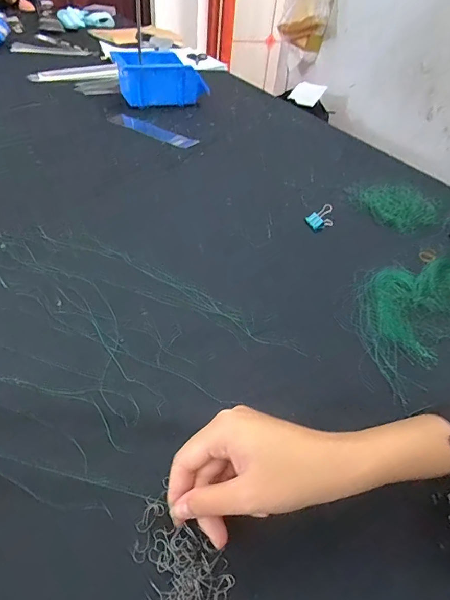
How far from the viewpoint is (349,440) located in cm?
23.6

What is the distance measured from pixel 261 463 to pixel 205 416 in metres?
0.092

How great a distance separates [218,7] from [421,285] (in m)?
2.157

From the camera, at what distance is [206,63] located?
1056mm

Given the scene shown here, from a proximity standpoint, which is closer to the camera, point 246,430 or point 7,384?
point 246,430

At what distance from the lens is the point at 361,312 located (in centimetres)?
40.2

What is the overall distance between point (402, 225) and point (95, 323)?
408 mm

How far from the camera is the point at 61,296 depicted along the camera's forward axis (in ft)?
1.282

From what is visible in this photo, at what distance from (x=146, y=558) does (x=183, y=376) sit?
139mm

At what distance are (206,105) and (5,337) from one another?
26.11 inches

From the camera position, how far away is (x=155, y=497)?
0.262 m

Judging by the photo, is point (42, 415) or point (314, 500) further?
point (42, 415)

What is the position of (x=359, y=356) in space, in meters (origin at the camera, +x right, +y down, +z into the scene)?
(0.130, 0.055, 0.367)

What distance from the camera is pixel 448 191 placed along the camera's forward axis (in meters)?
0.573

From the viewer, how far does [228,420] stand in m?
0.239

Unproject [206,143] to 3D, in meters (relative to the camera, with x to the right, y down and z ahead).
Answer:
(-0.033, -0.270, 0.670)

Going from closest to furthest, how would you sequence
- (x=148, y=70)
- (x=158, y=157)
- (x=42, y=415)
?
(x=42, y=415), (x=158, y=157), (x=148, y=70)

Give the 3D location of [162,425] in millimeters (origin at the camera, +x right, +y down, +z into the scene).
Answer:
(-49, 99, 296)

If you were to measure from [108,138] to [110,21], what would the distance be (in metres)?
0.861

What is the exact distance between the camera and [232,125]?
0.745 meters

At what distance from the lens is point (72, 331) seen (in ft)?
1.189

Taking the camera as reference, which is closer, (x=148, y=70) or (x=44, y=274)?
(x=44, y=274)

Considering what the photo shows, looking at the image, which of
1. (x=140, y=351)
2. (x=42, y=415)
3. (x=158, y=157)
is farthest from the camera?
(x=158, y=157)
